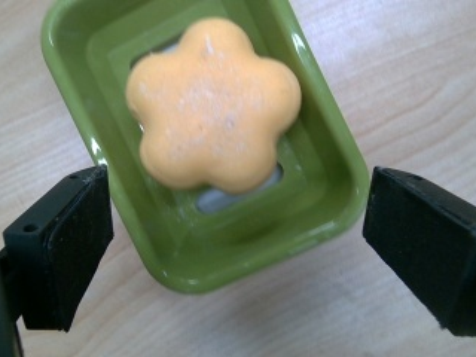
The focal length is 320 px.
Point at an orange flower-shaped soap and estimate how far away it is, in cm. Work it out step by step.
Position in the image: (213, 104)
Edges: (142, 58), (274, 167)
Span in pixels = √((274 − 142)² + (167 − 58)²) = 171 px
Actual span ≈ 6.4 cm
Distance from the camera = focal length × actual span ÷ span in pixels = 320 × 6.4 ÷ 171 = 12.0 cm
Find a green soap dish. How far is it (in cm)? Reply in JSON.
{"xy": [325, 201], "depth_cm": 13.6}
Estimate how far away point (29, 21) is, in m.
0.161
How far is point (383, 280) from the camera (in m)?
0.154
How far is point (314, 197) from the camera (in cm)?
14.2
